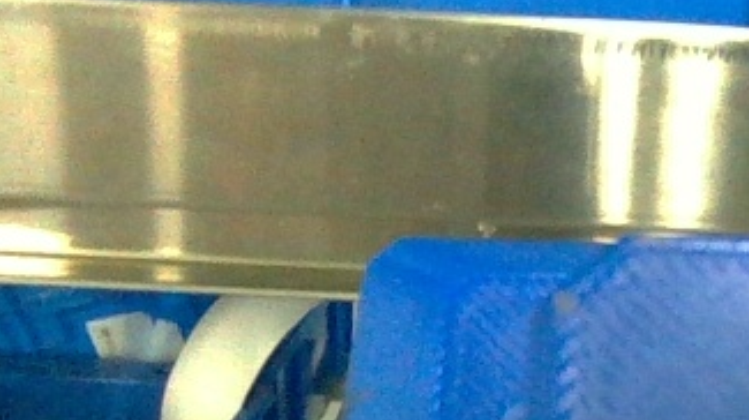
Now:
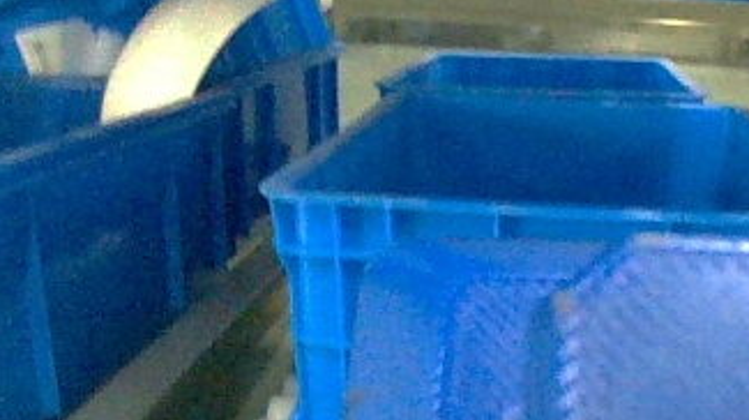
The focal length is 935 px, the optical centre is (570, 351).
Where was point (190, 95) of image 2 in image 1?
[238, 412]
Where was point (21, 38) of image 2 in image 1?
[91, 325]
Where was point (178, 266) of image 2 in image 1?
out of view
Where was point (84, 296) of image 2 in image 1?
out of view
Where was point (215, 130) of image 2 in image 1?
out of view
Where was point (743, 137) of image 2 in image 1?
out of view
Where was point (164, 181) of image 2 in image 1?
out of view
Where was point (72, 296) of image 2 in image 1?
out of view
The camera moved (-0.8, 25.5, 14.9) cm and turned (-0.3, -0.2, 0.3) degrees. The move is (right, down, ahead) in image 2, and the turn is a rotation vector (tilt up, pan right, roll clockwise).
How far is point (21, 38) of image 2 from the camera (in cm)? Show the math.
Same point in image 1: (91, 325)
Lens distortion: small
Corrected for the turn = (91, 325) rotated by (0.3, 0.2, -0.3) degrees = (95, 323)
Disparity in y = 323 − 38 = 285 px
Pixels from centre = 323 − 351 = -28 px
Depth = (focal length × move down − pixels from centre × move ahead) / disparity = (935 × 25.5 − (-28) × 14.9) / 285 = (23842.5 − (-417.2)) / 285 = 24259.7 / 285 = 85.1 cm
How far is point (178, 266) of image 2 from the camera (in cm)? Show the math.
Same point in image 1: out of view, so can't triangulate
Depth by eye ≈ 71.6 cm
